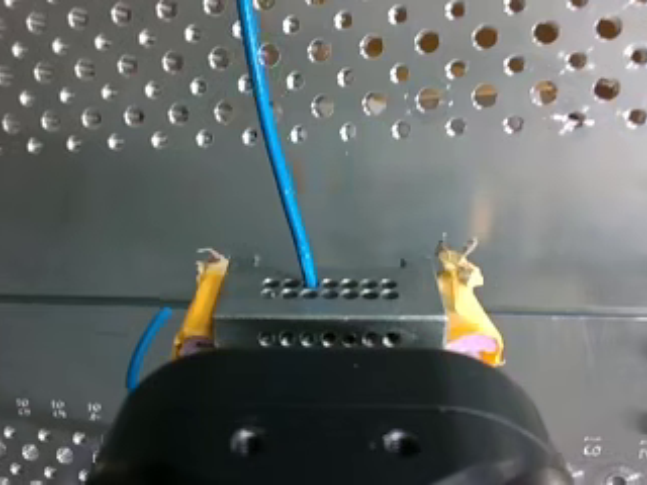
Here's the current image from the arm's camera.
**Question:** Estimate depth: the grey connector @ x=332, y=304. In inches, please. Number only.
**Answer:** 4.3

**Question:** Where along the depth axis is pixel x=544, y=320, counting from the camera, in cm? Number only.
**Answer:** 24.7

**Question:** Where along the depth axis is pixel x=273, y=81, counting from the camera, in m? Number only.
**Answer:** 0.258

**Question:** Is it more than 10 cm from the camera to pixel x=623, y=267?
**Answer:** yep

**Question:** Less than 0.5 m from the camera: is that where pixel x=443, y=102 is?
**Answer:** yep

